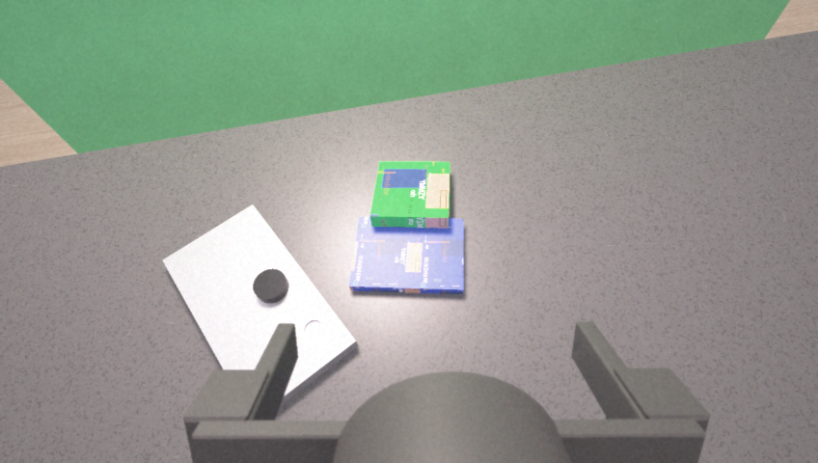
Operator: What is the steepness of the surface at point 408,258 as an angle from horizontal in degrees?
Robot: 0 degrees
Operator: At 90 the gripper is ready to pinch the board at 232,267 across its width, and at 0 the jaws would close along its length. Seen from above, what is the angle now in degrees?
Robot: 52 degrees
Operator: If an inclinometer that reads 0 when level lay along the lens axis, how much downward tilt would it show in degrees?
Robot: 58 degrees
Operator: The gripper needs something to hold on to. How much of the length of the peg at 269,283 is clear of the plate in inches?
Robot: 0.4 in
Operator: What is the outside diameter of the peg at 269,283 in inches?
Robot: 1.3 in
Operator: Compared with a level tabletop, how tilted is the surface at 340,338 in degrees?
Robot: 0 degrees
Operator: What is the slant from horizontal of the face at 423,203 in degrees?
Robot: 9 degrees
